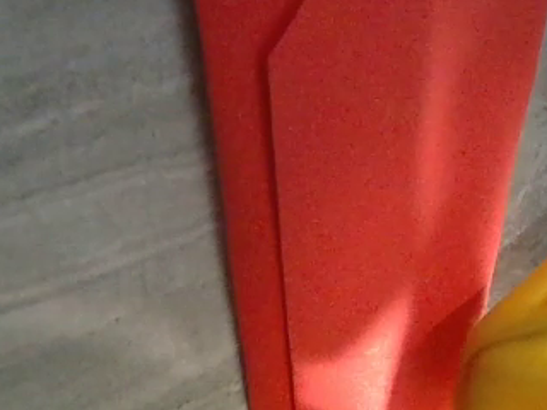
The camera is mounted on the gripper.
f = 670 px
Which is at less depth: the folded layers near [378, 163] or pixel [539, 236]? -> The closer one is the folded layers near [378, 163].
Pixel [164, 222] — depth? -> Pixel [164, 222] sits about 6.0 cm away.
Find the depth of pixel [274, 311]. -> Its depth is about 6.9 cm.
